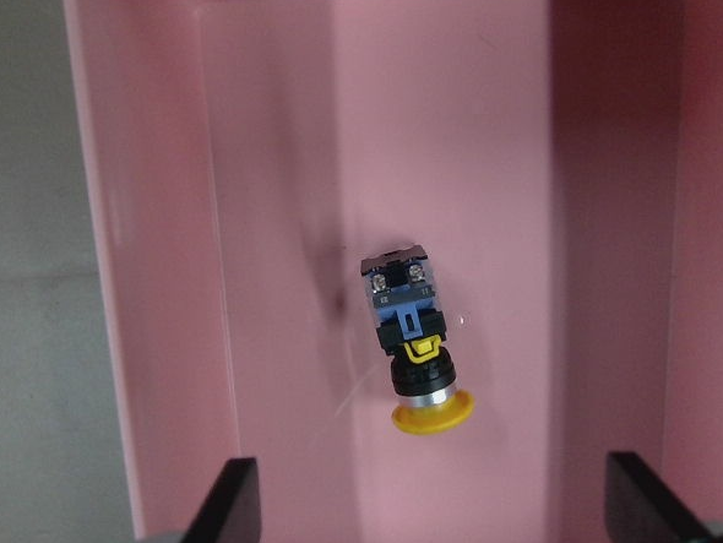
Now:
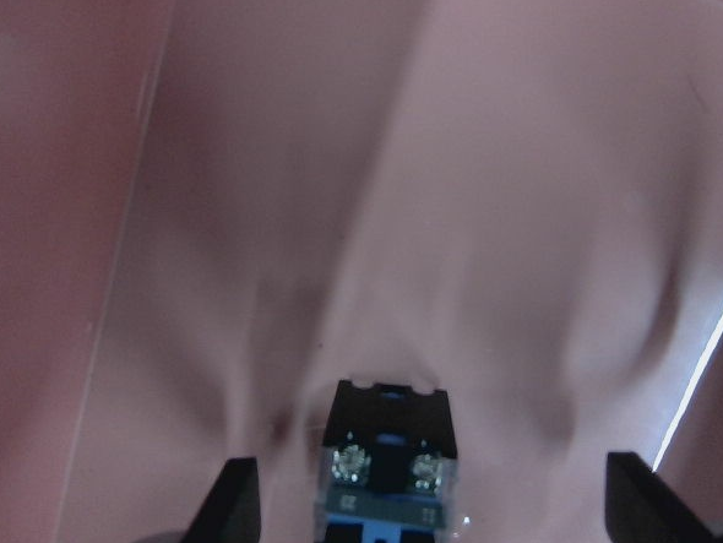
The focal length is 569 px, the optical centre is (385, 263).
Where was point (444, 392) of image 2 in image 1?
[418, 245]
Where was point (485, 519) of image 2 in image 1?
[469, 311]
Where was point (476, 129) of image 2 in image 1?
[382, 101]
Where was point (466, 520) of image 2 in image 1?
[461, 320]
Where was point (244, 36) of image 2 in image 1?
[248, 97]
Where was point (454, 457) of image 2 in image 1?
[425, 258]
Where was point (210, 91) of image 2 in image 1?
[240, 132]
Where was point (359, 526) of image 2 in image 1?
[394, 312]
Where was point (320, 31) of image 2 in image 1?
[285, 81]
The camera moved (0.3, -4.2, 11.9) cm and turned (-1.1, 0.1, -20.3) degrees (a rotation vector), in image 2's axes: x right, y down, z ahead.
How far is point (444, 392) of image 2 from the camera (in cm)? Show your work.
Same point in image 1: (418, 245)
Lens distortion: small
With the camera's turn undone = (418, 245) rotated by (1.1, -0.1, 20.3) degrees = (423, 247)
Parallax in y = 247 - 392 = -145 px
Pixels from centre = 247 - 263 = -16 px
Depth = (focal length × move down - pixels from centre × move ahead) / parallax = (569 × (-4.2) - (-16) × 11.9) / (-145) = (-2389.8 - (-190.4)) / (-145) = -2199.4 / (-145) = 15.2 cm
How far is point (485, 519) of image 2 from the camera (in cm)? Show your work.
Same point in image 1: (469, 311)
Lens distortion: small
With the camera's turn undone = (469, 311) rotated by (1.1, -0.1, 20.3) degrees = (448, 326)
Parallax in y = 326 - 519 = -193 px
Pixels from centre = 326 - 263 = 63 px
Depth = (focal length × move down - pixels from centre × move ahead) / parallax = (569 × (-4.2) - 63 × 11.9) / (-193) = (-2389.8 - 749.7) / (-193) = -3139.5 / (-193) = 16.3 cm
